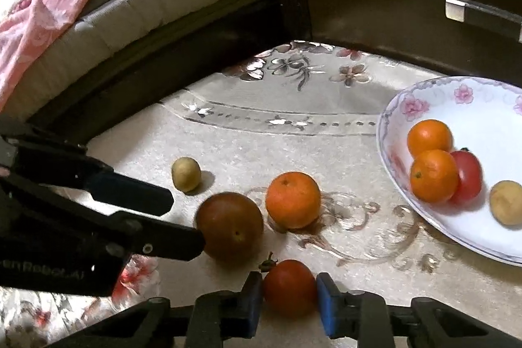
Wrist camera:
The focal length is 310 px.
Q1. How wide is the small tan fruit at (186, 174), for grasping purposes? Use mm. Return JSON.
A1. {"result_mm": 23}

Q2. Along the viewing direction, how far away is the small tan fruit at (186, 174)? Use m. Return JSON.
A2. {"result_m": 0.217}

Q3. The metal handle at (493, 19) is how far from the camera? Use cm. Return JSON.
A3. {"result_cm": 18.2}

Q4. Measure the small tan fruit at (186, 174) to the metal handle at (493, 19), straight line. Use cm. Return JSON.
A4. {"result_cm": 28.5}

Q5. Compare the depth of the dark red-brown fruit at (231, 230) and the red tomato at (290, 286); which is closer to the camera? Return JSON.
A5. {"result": "red tomato"}

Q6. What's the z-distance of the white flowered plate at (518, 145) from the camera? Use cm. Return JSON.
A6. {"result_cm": 19.4}

